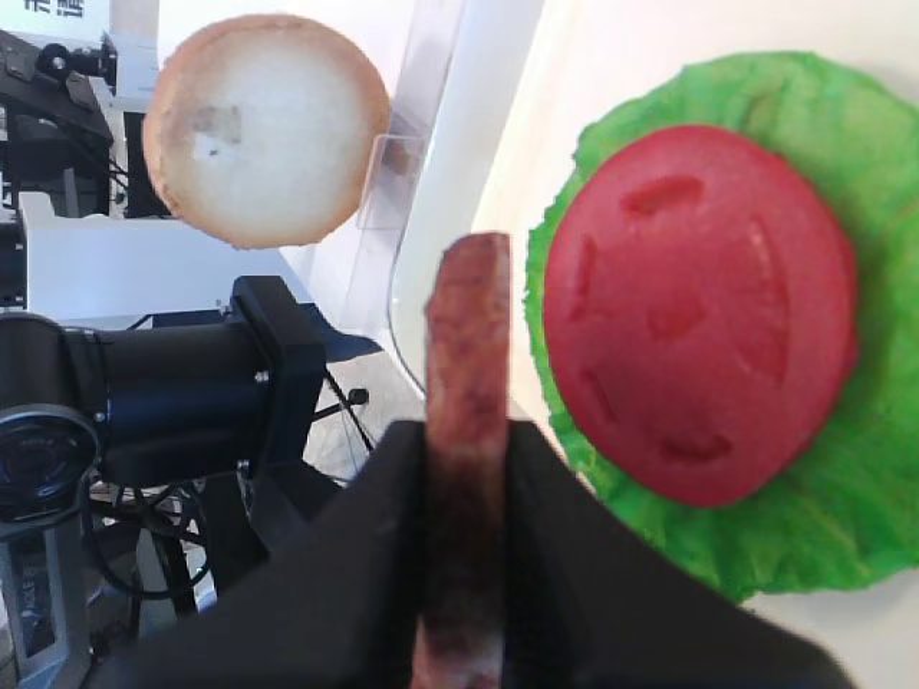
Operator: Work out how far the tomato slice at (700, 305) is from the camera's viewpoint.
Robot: 15 centimeters, roughly.
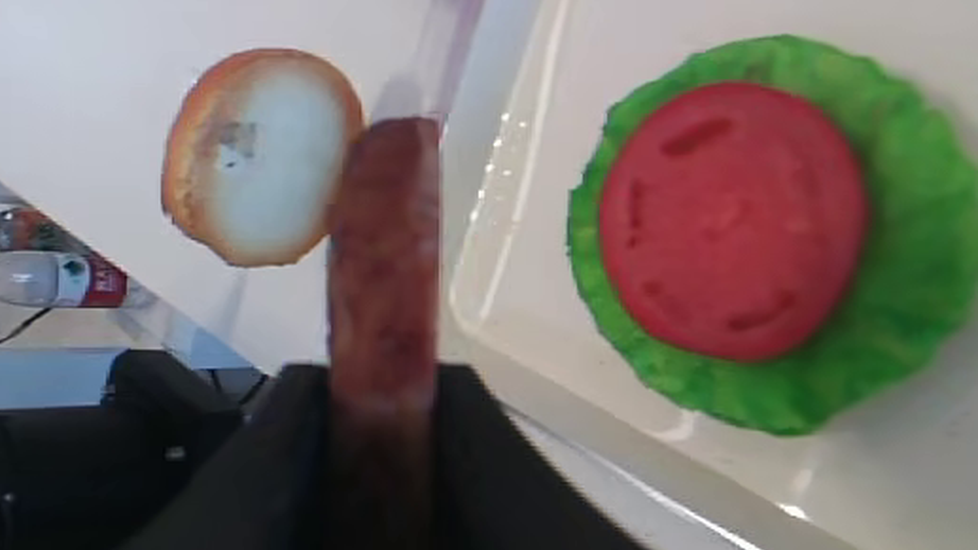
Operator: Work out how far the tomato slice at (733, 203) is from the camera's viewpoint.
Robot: 28 centimeters, roughly.
